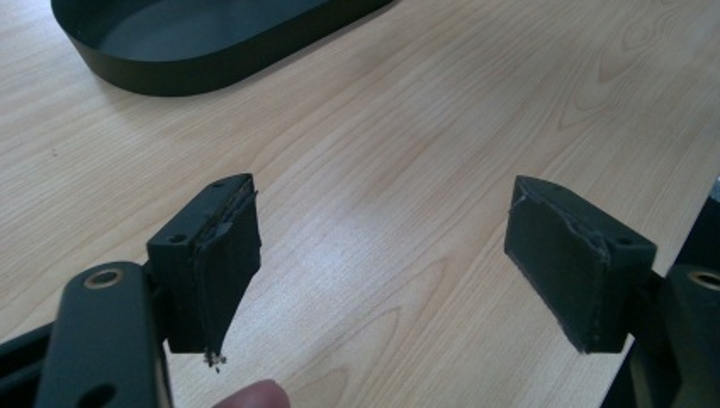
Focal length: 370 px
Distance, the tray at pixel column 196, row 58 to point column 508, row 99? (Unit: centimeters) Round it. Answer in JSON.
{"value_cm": 22}
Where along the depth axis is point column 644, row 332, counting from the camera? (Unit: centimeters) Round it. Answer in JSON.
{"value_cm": 7}
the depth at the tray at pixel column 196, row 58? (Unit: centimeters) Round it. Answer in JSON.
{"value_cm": 23}
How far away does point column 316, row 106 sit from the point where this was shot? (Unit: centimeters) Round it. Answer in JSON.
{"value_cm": 25}
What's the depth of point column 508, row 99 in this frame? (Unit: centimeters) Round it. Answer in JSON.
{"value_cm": 27}
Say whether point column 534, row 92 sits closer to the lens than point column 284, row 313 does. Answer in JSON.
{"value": false}
